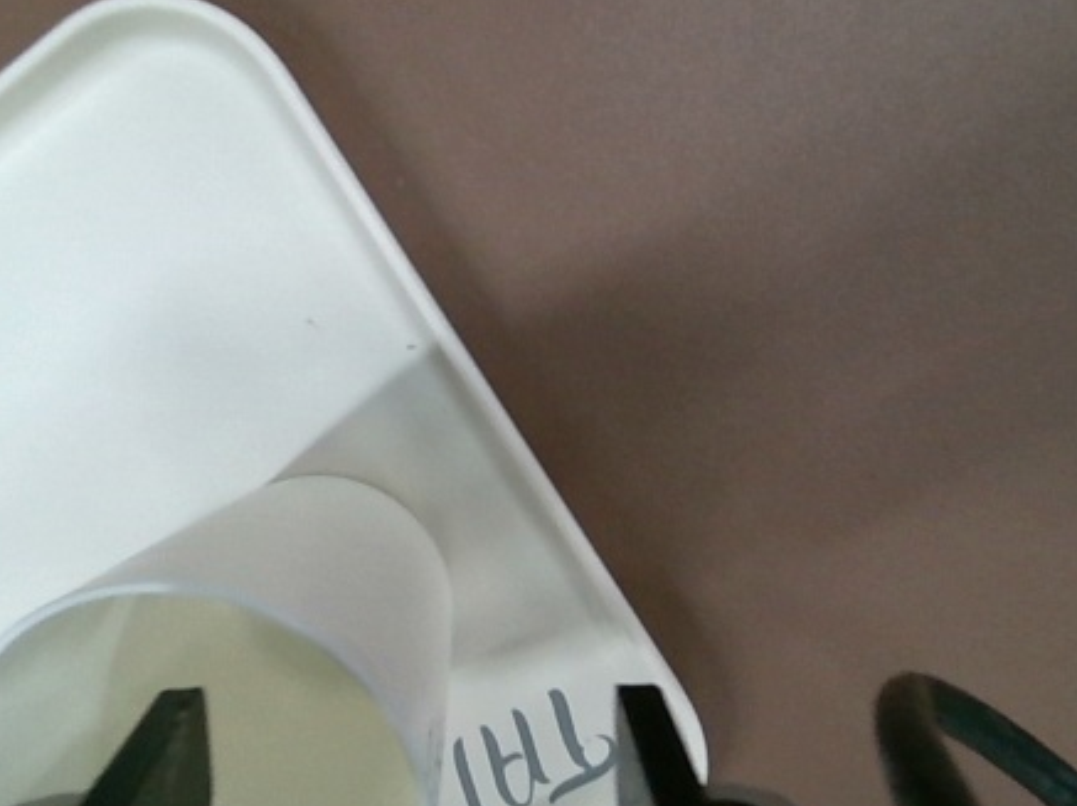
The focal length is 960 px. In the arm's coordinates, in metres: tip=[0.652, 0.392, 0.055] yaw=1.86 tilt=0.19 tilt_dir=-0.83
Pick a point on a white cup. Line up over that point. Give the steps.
White cup: pixel (299, 605)
Where the gripper would land: (435, 653)
Error right in the image ≈ -0.011 m
Error up in the image ≈ 0.030 m
Image right, in the arm's axes = (cos(yaw), sin(yaw)) = (cos(1.86), sin(1.86)) = (-0.285, 0.958)
Image up, in the arm's axes = (-sin(yaw), cos(yaw)) = (-0.958, -0.285)
Move = error right · image right + error up · image up = -0.011 · (-0.285, 0.958) + 0.030 · (-0.958, -0.285) = (-0.026, -0.019) m
New position = tip + move = (0.652, 0.392) + (-0.026, -0.019) = (0.626, 0.373) m
Length of the move = √((-0.026)² + (-0.019)²) = 0.032 m
Lined up to begin with (within 0.02 m)? 0.032 ≥ 0.02, so no
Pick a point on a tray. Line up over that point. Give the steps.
Tray: pixel (124, 301)
Where the gripper would land: (435, 653)
Error right in the image ≈ -0.075 m
Error up in the image ≈ 0.065 m
Image right, in the arm's axes = (cos(yaw), sin(yaw)) = (cos(1.86), sin(1.86)) = (-0.285, 0.958)
Image up, in the arm's axes = (-sin(yaw), cos(yaw)) = (-0.958, -0.285)
Move = error right · image right + error up · image up = -0.075 · (-0.285, 0.958) + 0.065 · (-0.958, -0.285) = (-0.041, -0.090) m
New position = tip + move = (0.652, 0.392) + (-0.041, -0.090) = (0.611, 0.302) m
Length of the move = √((-0.041)² + (-0.090)²) = 0.099 m
Lined up to begin with (within 0.02 m)? 0.099 ≥ 0.02, so no
